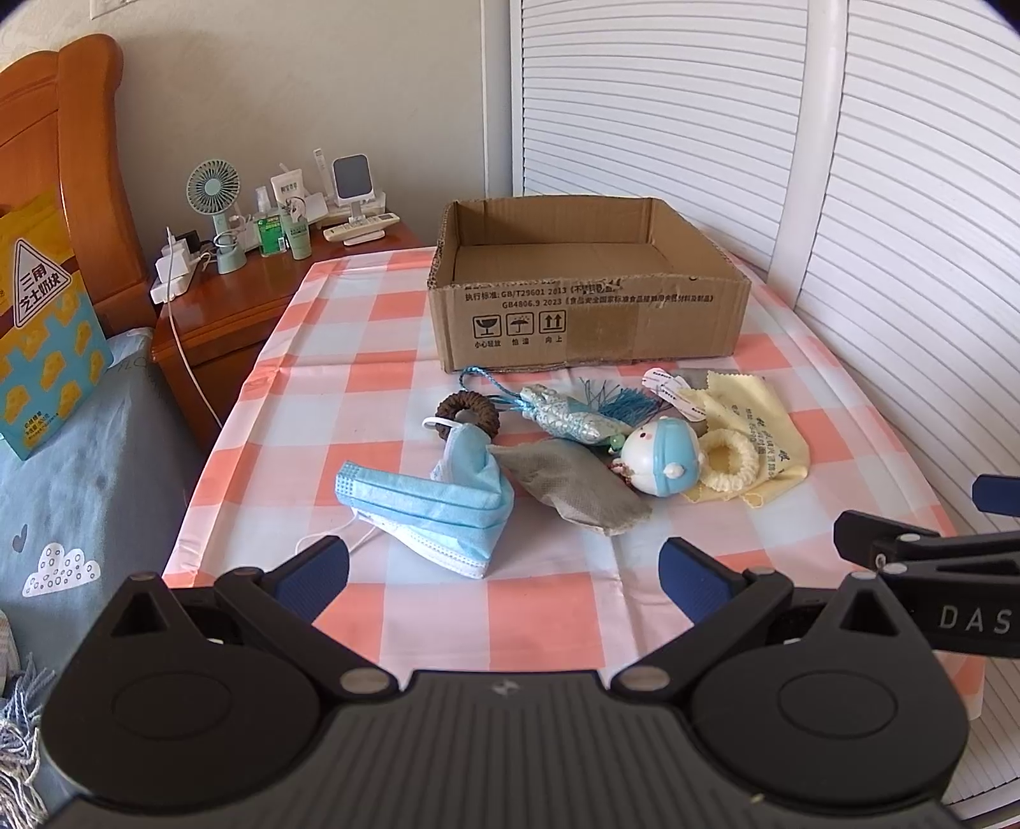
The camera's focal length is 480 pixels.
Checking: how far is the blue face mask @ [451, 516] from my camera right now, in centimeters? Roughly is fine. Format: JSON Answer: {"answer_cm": 23}
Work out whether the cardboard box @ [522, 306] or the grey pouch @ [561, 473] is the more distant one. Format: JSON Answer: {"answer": "cardboard box"}
